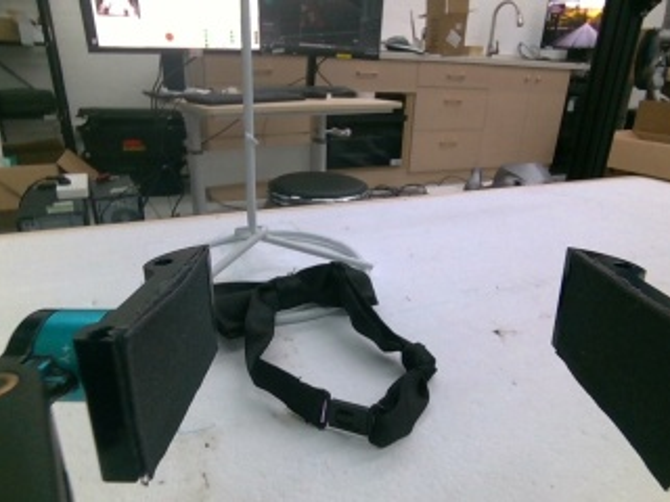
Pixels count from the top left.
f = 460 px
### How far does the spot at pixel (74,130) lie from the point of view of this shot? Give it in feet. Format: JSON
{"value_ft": 8.3}

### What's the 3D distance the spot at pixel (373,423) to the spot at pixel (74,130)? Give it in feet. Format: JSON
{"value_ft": 9.4}

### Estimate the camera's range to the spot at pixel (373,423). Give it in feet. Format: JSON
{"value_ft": 0.6}

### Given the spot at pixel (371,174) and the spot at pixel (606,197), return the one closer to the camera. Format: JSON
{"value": "spot at pixel (606,197)"}

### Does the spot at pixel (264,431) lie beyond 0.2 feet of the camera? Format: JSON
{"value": true}

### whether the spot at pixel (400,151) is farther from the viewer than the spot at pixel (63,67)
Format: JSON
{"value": true}

